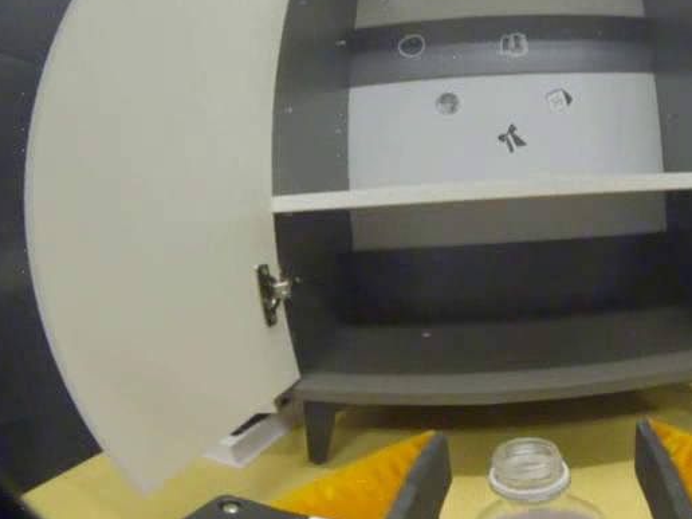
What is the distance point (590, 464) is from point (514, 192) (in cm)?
34.3

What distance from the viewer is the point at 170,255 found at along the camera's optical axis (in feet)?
0.962

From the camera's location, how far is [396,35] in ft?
2.051

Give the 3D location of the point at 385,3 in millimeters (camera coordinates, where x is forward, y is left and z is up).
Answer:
(624, -23, 491)

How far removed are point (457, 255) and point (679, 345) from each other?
33.2 cm

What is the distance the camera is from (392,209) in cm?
61.6

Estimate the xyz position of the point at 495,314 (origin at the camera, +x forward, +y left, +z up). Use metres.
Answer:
(0.582, -0.209, -0.092)

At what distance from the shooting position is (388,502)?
0.106 meters

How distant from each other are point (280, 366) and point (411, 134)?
43.8 cm

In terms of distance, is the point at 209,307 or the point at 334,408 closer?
the point at 209,307

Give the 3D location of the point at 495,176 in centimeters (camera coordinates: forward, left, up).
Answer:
(60.9, -22.3, 14.4)

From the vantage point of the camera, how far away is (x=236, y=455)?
19.15 inches

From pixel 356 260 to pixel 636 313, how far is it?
408 millimetres

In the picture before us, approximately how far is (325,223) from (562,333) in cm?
33.4

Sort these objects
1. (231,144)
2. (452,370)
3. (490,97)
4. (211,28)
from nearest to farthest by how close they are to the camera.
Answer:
(211,28), (231,144), (452,370), (490,97)

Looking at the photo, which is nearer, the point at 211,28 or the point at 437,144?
the point at 211,28

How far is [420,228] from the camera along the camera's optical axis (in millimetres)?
606

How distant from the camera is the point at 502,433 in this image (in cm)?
47.3

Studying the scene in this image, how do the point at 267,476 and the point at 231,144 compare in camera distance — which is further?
the point at 267,476

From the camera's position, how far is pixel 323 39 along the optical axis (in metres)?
0.540

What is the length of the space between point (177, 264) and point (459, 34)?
580 millimetres

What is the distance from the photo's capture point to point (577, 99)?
54.2cm

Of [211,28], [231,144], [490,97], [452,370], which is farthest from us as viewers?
[490,97]
